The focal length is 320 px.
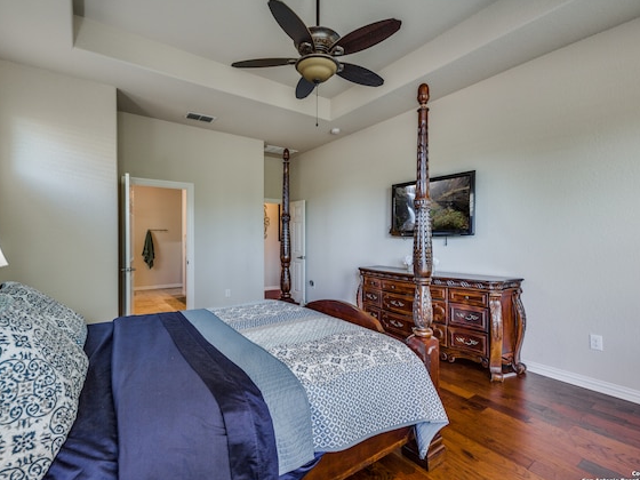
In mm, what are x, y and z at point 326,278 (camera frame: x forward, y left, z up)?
(5529, -105, -658)

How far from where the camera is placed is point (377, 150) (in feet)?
15.1

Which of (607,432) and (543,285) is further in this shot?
(543,285)

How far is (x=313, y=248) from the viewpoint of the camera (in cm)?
586

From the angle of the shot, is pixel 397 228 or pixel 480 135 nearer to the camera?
pixel 480 135

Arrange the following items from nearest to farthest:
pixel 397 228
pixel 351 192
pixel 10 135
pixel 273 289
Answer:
pixel 10 135, pixel 397 228, pixel 351 192, pixel 273 289

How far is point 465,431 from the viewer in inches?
82.0

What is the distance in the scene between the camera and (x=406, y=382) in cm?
156

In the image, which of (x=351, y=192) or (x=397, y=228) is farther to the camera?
(x=351, y=192)

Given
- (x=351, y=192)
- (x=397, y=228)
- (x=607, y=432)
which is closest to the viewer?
(x=607, y=432)

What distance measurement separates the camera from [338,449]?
4.27 ft

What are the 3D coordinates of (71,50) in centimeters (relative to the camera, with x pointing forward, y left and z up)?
(278, 218, 166)

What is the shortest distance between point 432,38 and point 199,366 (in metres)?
3.43

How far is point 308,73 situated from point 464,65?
5.64ft

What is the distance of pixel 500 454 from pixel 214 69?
13.5 feet

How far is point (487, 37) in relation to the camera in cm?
273

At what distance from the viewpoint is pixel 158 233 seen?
7672 mm

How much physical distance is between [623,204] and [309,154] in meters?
4.55

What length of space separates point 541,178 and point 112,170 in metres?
4.27

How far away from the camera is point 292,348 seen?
1600 millimetres

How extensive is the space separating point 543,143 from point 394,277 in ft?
6.21

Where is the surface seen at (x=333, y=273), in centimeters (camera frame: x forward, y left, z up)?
(539, -22, -56)

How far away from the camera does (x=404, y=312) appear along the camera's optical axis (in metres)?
3.59
